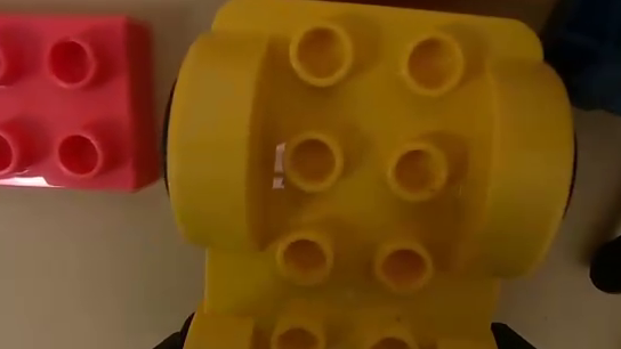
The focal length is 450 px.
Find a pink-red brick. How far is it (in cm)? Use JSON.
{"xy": [57, 102], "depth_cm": 8.1}
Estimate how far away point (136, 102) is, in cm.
8.4
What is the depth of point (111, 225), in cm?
9.9
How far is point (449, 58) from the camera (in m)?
0.06
